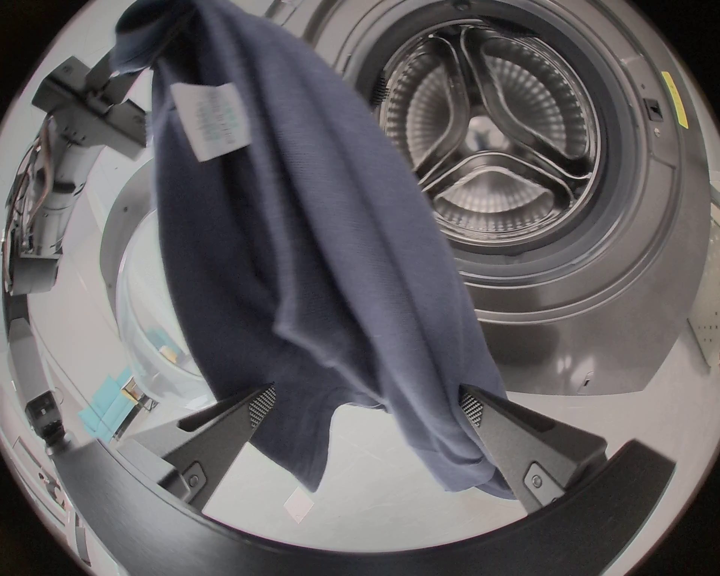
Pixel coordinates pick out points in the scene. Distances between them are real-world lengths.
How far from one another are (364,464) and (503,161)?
2.411 feet

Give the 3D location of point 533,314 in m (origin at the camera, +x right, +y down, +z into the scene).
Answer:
(0.227, 0.036, 0.203)

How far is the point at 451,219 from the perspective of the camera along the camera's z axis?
1.521 feet

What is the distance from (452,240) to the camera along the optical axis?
0.274m

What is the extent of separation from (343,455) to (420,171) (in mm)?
738

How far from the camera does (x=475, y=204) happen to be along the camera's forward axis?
0.408 metres

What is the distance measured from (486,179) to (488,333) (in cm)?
34.5

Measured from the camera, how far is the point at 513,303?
0.217 meters

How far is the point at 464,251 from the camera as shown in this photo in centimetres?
25.8

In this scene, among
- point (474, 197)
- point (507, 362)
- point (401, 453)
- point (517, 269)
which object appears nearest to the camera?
point (517, 269)

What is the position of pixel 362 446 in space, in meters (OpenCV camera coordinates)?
(0.004, 0.387, 0.394)

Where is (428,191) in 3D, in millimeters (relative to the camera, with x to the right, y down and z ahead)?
(177, -251, 463)

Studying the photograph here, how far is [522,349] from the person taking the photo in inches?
9.44

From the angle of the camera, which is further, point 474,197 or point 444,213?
point 444,213

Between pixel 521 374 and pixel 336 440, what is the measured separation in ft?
1.524

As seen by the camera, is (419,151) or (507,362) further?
(419,151)

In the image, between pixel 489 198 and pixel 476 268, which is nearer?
pixel 476 268

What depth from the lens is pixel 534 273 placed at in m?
0.176

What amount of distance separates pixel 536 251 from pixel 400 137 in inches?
16.28

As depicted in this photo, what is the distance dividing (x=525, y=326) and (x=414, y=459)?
0.345 meters

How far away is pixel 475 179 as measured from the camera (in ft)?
1.237

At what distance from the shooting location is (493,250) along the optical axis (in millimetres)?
243

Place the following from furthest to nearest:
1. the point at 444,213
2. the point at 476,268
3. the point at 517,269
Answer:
the point at 444,213
the point at 476,268
the point at 517,269
